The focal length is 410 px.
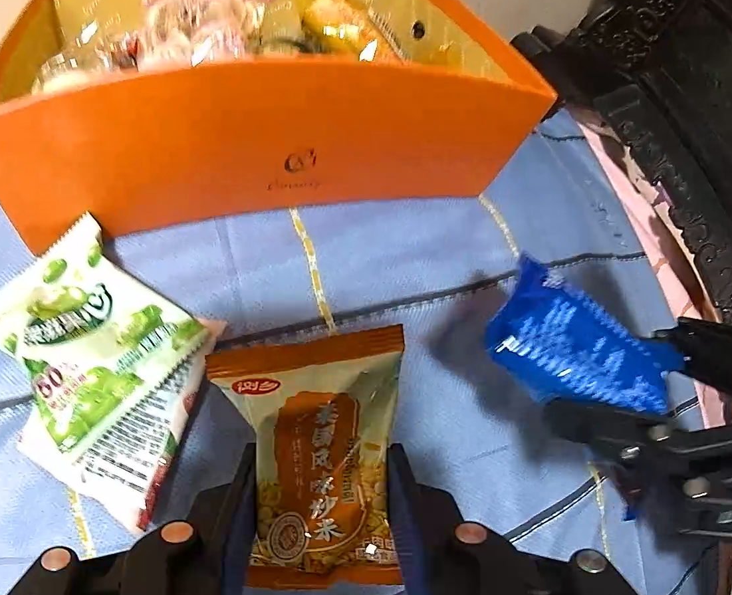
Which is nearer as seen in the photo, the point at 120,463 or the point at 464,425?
the point at 120,463

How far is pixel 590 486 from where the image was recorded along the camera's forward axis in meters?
0.237

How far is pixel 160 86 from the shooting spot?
13.1 cm

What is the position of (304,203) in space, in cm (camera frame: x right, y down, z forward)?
(-3.6, -5.8, 24.3)

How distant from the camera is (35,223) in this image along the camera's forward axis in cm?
15.8

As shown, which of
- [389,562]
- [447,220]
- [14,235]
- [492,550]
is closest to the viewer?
[492,550]

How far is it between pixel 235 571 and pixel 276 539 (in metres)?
0.031

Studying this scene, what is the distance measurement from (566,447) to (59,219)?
33.9 cm

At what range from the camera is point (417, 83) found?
17.8 cm

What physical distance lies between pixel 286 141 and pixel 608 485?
310 millimetres

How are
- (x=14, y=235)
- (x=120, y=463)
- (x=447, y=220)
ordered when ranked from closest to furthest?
1. (x=120, y=463)
2. (x=14, y=235)
3. (x=447, y=220)

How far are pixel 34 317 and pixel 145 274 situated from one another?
71 mm

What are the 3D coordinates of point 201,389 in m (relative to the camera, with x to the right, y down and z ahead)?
(-0.082, 0.045, 0.188)

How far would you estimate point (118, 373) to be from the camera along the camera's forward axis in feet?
0.480

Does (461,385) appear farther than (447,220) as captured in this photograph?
No

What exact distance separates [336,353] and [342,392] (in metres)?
0.010

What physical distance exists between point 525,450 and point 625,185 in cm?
38.8

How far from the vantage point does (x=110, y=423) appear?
0.146m

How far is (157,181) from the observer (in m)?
0.179

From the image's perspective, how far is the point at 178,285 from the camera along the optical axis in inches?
8.24

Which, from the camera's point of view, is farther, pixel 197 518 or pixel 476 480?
pixel 476 480

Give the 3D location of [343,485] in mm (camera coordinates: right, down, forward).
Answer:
(-5, 50, 102)

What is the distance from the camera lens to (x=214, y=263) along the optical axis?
22.2 cm
